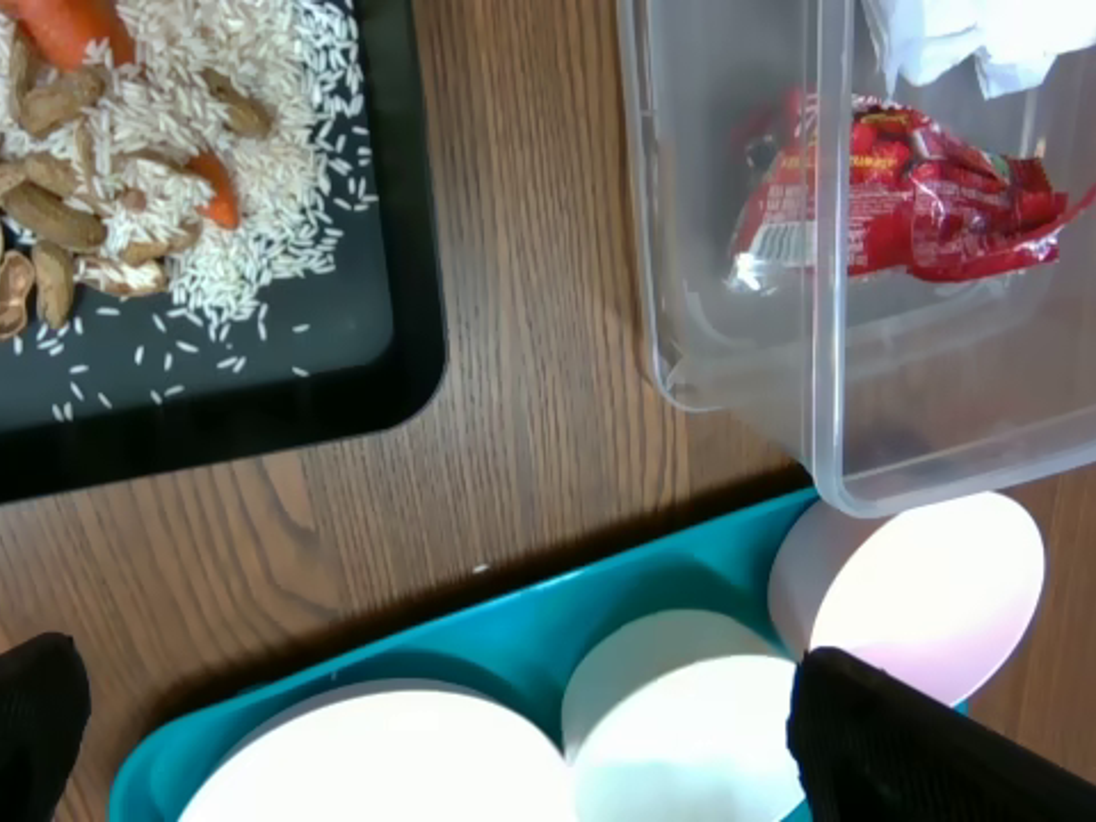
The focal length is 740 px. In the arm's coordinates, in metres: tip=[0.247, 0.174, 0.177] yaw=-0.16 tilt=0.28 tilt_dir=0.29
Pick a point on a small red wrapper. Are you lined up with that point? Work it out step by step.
Small red wrapper: pixel (957, 208)
Spot straight below the gripper: (307, 342)
Gap right in the image ~ 0.238 m
Gap up in the image ~ 0.048 m
Image right, in the arm's axes = (cos(yaw), sin(yaw)) = (cos(-0.16), sin(-0.16)) = (0.987, -0.159)
Image up, in the arm's axes = (-sin(yaw), cos(yaw)) = (0.159, 0.987)
Move = gap right * image right + gap up * image up = 0.238 * (0.987, -0.159) + 0.048 * (0.159, 0.987) = (0.243, 0.010) m
New position = tip + move = (0.247, 0.174) + (0.243, 0.010) = (0.490, 0.184) m
Length of the move = sqrt(0.243**2 + 0.010**2) = 0.243 m
Lined up (within 0.02 m)? 0.243 >= 0.02, so no
